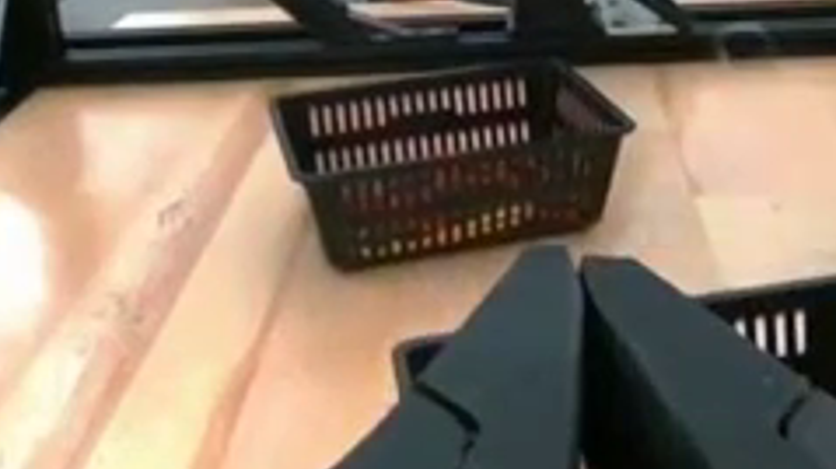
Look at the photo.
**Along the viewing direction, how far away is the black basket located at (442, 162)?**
Somewhere near 49.2 centimetres.

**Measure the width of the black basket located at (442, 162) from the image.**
It measures about 14.3 centimetres.

